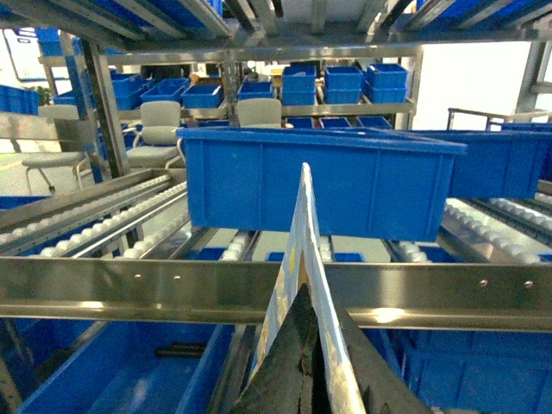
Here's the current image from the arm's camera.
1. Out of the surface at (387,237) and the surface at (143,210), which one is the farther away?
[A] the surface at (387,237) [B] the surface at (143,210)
B
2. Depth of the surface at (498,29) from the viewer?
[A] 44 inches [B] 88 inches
A
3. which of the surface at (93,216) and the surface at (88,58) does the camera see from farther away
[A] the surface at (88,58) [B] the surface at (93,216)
A
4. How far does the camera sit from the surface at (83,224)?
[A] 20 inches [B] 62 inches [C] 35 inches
C
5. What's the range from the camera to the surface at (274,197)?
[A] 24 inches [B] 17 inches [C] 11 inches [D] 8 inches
A
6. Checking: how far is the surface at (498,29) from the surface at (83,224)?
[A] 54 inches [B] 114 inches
A
